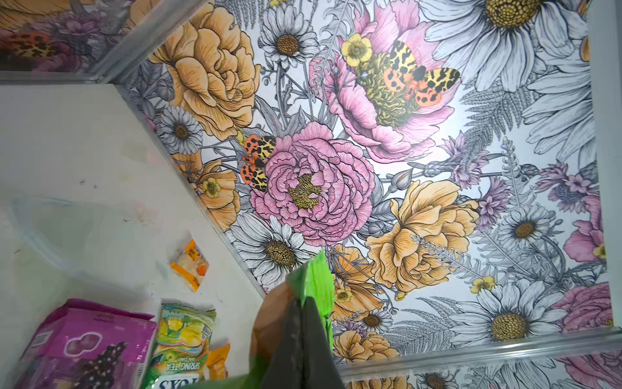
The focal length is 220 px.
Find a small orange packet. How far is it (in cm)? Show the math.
Pixel: (191, 265)
Opposite edges: (182, 253), (203, 276)
Size in pixels = √((203 − 182)² + (276 − 253)²) = 31 px
Physical size ≈ 8.0 cm
Distance from the camera = focal length × physical size ÷ size in pixels = 220 × 8.0 ÷ 31 = 56.8 cm
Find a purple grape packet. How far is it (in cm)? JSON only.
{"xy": [87, 349], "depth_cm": 30.0}
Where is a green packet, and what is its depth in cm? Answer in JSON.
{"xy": [178, 368], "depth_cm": 42.0}
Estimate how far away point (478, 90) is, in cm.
47.2
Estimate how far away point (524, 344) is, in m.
0.683
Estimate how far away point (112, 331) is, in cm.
32.7
